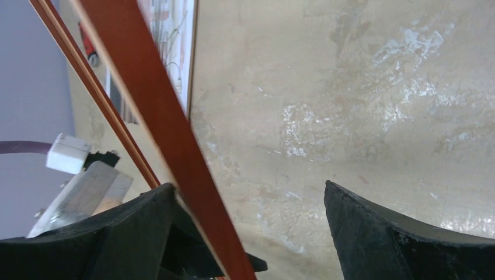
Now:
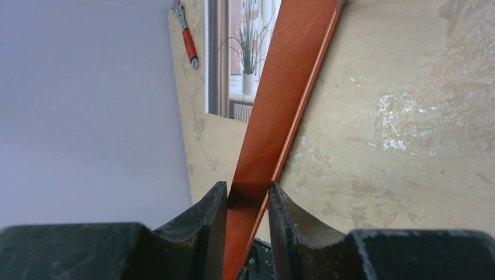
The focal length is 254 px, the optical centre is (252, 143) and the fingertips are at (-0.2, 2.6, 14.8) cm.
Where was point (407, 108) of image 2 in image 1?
[307, 118]
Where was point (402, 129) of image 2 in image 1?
[302, 138]
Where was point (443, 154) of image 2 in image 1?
[335, 160]
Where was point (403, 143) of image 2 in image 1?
[303, 151]
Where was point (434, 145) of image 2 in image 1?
[328, 152]
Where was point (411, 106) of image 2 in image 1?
[309, 116]
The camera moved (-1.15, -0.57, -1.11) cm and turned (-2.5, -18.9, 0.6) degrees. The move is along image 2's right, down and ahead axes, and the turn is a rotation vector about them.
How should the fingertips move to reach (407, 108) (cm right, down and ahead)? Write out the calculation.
Same point in image 1: (307, 118)
Lens distortion: small
Without the rotation = (307, 118) rotated by (2.5, 18.9, -0.6) degrees = (406, 101)
Shift in y = 101 − 108 = -7 px, too small to triangulate
Depth by eye ≈ 31.5 cm
Right of the camera ≈ 19.5 cm
Down from the camera ≈ -4.4 cm
Offset = (right, down, depth) − fingertips = (19.5, -4.4, 31.5) − (-0.2, 2.6, 14.8) = (19.7, -7.0, 16.7) cm
If I closed now, would that point be between the fingertips? no
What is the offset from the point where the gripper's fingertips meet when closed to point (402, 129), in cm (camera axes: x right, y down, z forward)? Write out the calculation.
Same point in image 1: (302, 138)
Lens distortion: small
Without the rotation = (302, 138) rotated by (2.5, 18.9, -0.6) degrees = (399, 124)
Shift in y = 124 − 129 = -5 px, too small to triangulate
Depth by eye ≈ 32.4 cm
Right of the camera ≈ 19.4 cm
Down from the camera ≈ -1.8 cm
Offset = (right, down, depth) − fingertips = (19.4, -1.8, 32.4) − (-0.2, 2.6, 14.8) = (19.6, -4.4, 17.6) cm
If I closed now, would that point be between the fingertips? no
